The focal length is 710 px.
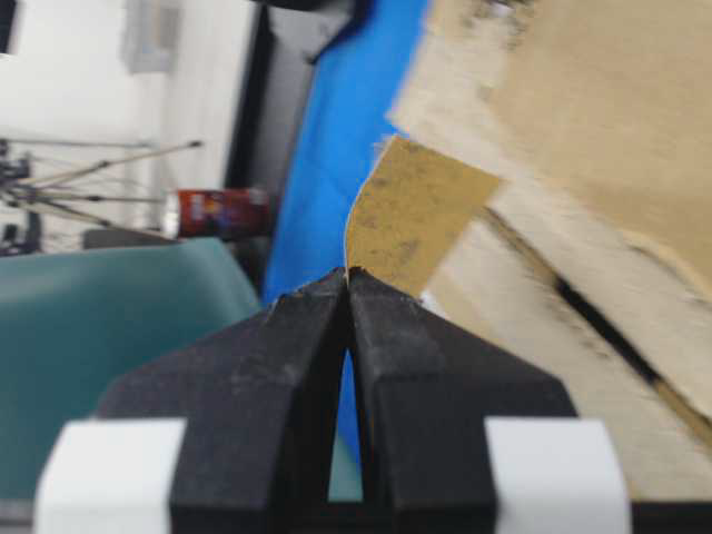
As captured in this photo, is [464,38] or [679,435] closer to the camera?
[679,435]

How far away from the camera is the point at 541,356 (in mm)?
212

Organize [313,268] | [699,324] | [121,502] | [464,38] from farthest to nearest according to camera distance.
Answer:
[313,268] > [464,38] > [699,324] > [121,502]

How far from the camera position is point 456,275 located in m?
0.254

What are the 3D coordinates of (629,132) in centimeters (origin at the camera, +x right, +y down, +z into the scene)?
(7.4, -3.4, 18.3)

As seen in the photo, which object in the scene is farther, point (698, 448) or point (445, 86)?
point (445, 86)

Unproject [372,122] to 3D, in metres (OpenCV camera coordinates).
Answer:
(0.024, -0.113, 0.574)

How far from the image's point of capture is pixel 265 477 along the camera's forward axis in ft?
0.203

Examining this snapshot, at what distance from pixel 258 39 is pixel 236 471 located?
0.857 meters

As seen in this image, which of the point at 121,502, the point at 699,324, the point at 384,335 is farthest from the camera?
the point at 699,324

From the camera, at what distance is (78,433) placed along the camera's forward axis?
6.7 centimetres

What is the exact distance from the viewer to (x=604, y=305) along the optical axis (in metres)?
0.189

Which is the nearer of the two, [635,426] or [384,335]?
[384,335]

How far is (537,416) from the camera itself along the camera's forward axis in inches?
2.75

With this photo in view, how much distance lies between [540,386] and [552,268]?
141 mm

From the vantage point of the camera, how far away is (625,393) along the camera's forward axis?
7.19 inches

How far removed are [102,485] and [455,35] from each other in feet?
0.739

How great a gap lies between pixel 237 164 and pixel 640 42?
82.5cm

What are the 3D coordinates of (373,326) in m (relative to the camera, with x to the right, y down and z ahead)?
(0.004, 0.009, 0.096)

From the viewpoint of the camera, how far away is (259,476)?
2.45 inches

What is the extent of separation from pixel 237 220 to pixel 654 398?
0.721m

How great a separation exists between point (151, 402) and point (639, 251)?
14.5cm

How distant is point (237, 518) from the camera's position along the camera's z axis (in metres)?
0.060
